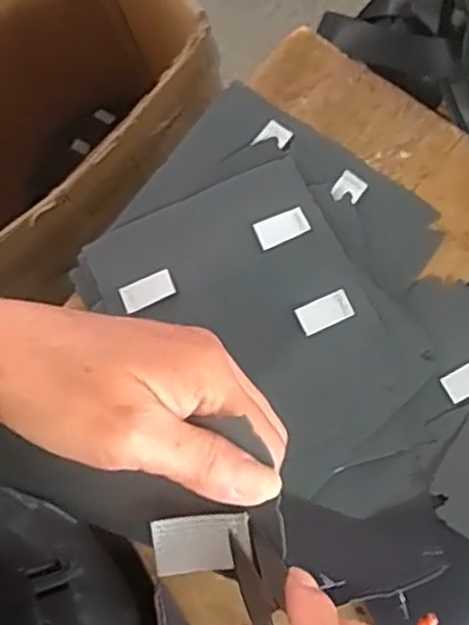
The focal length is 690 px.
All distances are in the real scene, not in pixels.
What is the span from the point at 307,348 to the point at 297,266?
58 mm

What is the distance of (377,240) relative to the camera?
0.49m

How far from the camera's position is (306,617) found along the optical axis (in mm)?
207

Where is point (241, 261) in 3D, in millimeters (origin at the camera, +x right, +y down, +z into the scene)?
(7, -34, 483)

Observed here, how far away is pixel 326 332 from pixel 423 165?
5.91 inches

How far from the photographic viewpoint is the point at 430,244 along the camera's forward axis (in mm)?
486

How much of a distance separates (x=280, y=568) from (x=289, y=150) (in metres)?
0.35

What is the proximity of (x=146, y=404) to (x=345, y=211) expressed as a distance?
1.047 ft

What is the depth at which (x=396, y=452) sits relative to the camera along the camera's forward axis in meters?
0.45

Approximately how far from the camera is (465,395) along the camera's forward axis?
0.45 meters

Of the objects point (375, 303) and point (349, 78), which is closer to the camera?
point (375, 303)

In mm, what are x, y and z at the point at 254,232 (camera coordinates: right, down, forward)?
(16, -55, 488)

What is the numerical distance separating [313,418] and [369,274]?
10.9 centimetres

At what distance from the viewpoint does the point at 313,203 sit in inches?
19.37

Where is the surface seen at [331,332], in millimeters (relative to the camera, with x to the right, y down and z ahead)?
(68, 14, 465)

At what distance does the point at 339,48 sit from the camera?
539 millimetres

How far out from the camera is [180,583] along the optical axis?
0.46 m

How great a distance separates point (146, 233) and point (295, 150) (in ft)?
0.41

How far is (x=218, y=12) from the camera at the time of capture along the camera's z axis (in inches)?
63.19
